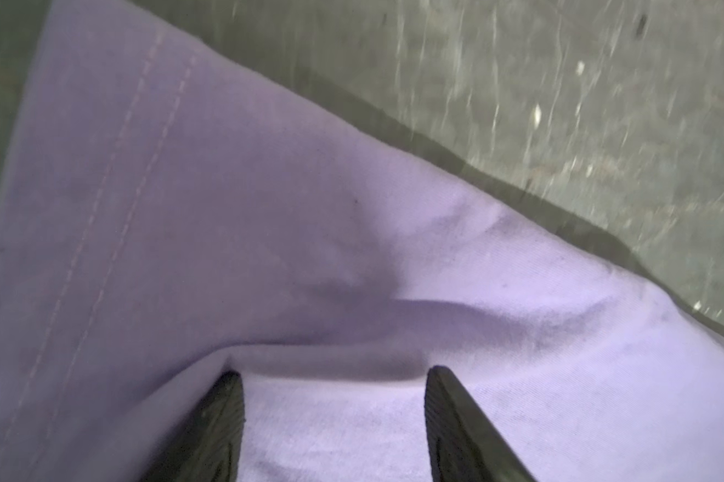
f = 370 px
How should the jaws travel relative to themselves to get to the cloth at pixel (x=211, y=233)?
1: right: 3.0 centimeters, then up: 3.7 centimeters, then forward: 1.7 centimeters
2: left: 3.0 centimeters, then down: 3.7 centimeters, then forward: 1.7 centimeters
3: right: 3.0 centimeters, then down: 3.7 centimeters, then forward: 1.7 centimeters
4: left: 3.0 centimeters, then up: 3.7 centimeters, then forward: 1.7 centimeters
4: left: 3.0 centimeters, then up: 3.7 centimeters, then forward: 1.7 centimeters
